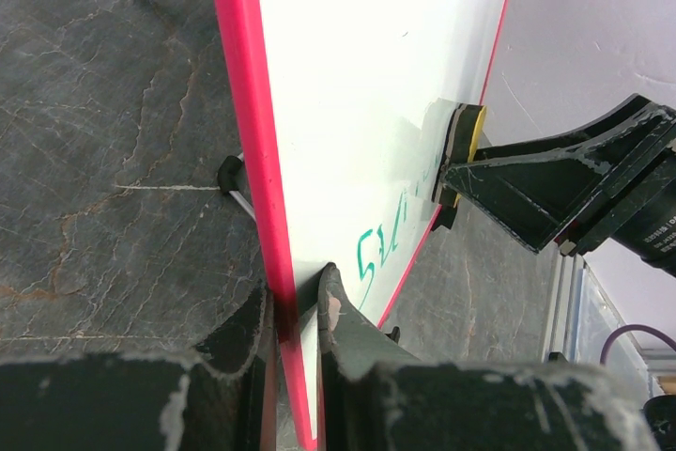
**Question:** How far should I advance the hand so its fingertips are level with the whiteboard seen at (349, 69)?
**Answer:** 2.6 cm.

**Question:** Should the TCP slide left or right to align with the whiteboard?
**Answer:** Right.

